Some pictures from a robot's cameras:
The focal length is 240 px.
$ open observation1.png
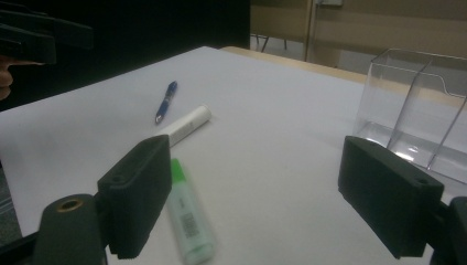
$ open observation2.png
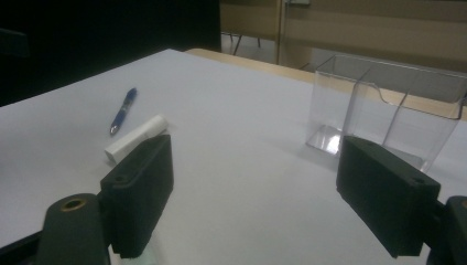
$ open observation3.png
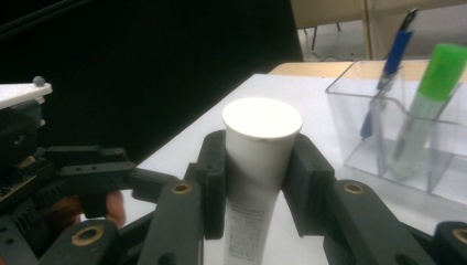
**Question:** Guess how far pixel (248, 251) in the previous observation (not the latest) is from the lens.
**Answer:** 0.204 meters, roughly.

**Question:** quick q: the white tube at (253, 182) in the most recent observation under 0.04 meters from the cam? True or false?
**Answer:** false

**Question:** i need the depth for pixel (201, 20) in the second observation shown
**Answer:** 1.307 meters from the camera.

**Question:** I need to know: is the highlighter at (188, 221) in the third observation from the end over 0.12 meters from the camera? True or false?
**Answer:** true

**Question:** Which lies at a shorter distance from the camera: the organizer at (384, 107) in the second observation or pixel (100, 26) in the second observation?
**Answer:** The organizer at (384, 107) in the second observation is closest.

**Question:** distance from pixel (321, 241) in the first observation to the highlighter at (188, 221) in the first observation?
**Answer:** Around 0.113 meters.

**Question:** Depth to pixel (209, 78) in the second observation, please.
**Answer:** Roughly 0.503 meters from the viewpoint.

